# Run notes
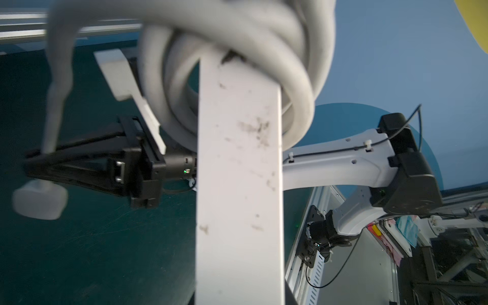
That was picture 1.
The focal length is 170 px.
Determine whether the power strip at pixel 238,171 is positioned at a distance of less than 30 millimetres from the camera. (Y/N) N
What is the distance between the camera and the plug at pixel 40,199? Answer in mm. 147
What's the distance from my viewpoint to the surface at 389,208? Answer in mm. 270
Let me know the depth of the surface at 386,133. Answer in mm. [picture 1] 225
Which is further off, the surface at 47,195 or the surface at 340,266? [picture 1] surface at 340,266
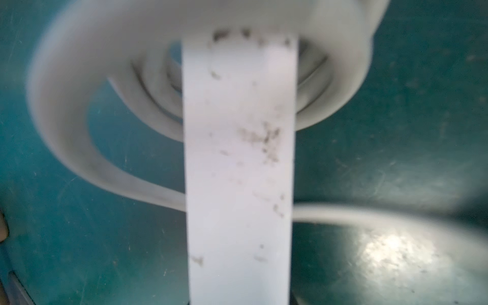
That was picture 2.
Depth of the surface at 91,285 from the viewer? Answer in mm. 177
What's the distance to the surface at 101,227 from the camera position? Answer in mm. 157
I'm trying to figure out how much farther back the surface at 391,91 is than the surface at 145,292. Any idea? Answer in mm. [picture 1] 218
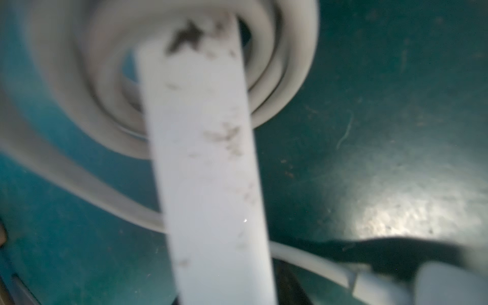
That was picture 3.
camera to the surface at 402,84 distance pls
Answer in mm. 67
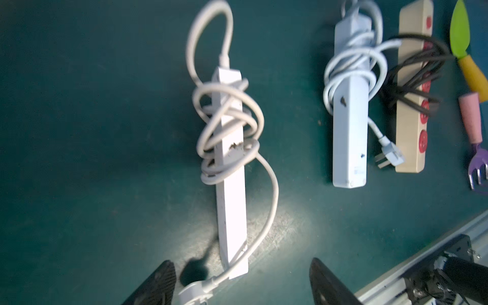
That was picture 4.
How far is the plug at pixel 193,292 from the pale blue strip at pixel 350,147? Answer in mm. 273
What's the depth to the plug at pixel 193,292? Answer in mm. 200
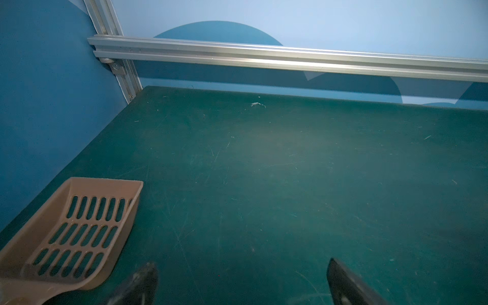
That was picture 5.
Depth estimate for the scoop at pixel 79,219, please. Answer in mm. 183
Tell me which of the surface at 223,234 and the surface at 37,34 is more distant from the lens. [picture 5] surface at 37,34
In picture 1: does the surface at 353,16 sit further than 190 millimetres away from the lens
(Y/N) Y
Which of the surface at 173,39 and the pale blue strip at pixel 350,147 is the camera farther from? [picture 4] pale blue strip at pixel 350,147
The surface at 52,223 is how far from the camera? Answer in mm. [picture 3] 193
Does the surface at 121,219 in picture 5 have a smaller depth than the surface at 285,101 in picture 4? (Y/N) Y
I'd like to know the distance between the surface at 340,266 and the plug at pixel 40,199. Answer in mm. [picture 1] 752
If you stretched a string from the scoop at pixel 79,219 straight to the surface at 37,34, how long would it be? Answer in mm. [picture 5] 269
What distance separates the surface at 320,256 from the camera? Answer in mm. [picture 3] 90
